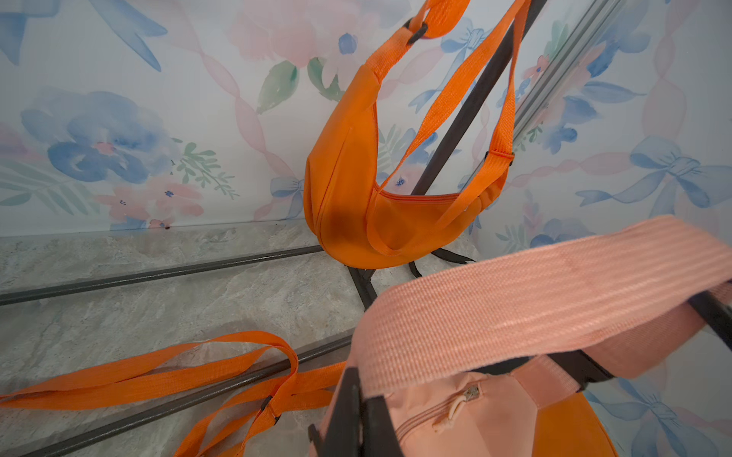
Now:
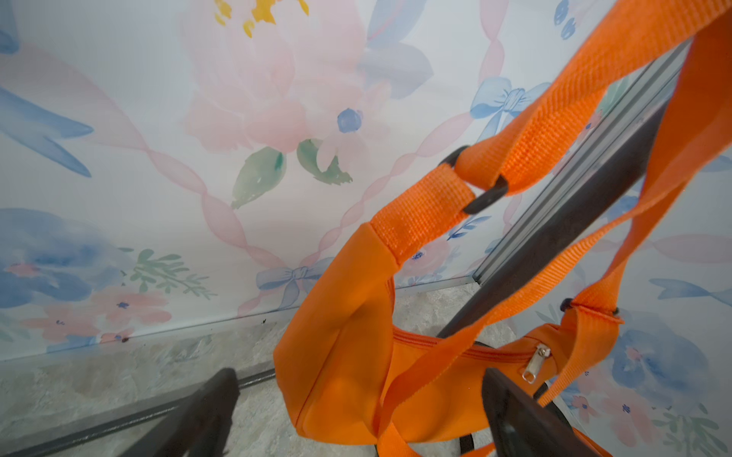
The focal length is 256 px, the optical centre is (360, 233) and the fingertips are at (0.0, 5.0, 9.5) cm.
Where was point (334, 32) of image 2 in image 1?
out of view
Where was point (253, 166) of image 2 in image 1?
[274, 76]
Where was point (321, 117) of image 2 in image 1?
[326, 38]
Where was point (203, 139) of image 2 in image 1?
[241, 48]
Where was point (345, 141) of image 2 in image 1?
[344, 61]
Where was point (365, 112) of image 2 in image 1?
[359, 38]
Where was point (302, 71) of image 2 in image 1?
out of view
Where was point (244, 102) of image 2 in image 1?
[272, 20]
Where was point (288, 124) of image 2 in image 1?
[302, 42]
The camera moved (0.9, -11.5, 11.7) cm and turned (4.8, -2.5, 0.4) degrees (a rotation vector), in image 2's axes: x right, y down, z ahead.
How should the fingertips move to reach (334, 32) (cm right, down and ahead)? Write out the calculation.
In image 1: out of view, so can't triangulate
Depth ≈ 23.5 cm
Right of the camera ≈ -2.4 cm
Down from the camera ≈ -17.2 cm
Offset = (right, down, depth) - fingertips = (-2.4, -17.2, 23.5) - (0.0, 5.0, 9.5) = (-2.4, -22.2, 14.0) cm
Between the fingers? no
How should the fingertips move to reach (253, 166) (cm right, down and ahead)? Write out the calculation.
In image 1: (274, 76)
Lens distortion: small, but non-square pixels can throw off triangulation
Depth ≈ 29.0 cm
Right of the camera ≈ -12.2 cm
Down from the camera ≈ -7.1 cm
Offset = (right, down, depth) - fingertips = (-12.2, -7.1, 29.0) - (0.0, 5.0, 9.5) = (-12.2, -12.1, 19.5) cm
Between the fingers? no
